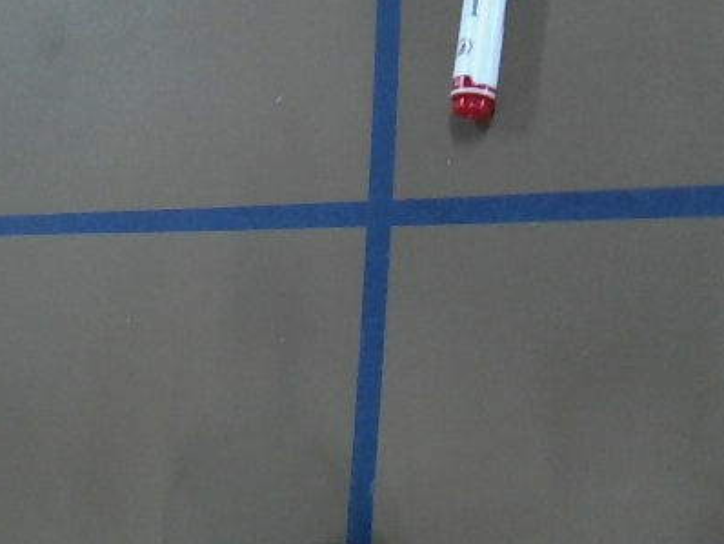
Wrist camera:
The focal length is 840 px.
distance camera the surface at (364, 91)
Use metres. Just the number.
0.33
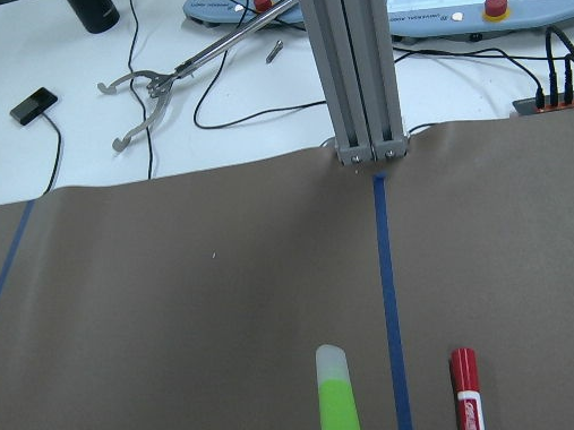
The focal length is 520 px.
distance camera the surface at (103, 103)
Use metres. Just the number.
0.88
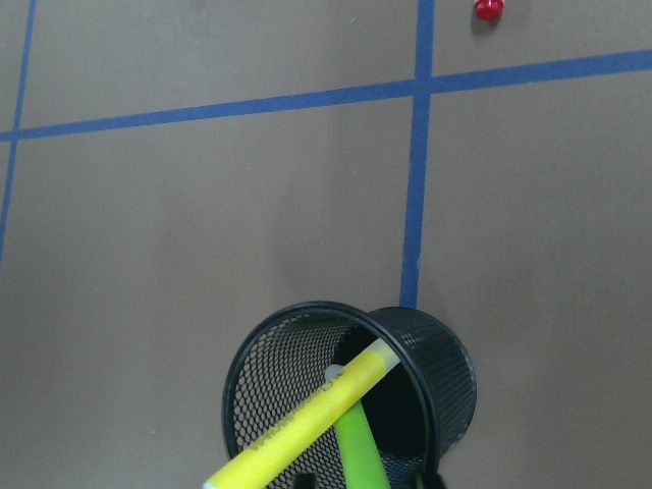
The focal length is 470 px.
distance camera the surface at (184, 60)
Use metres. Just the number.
0.36
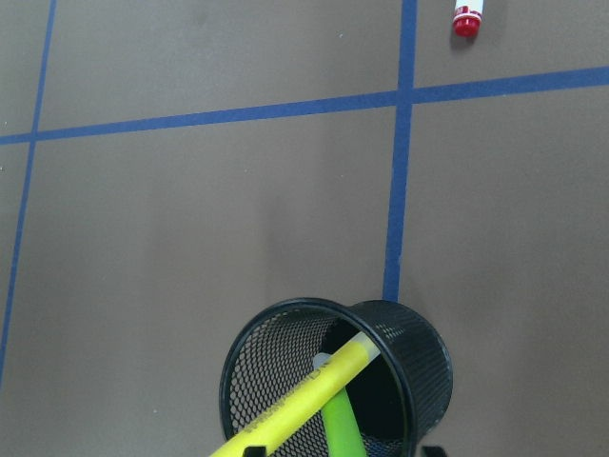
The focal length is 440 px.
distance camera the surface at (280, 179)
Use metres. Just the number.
0.31
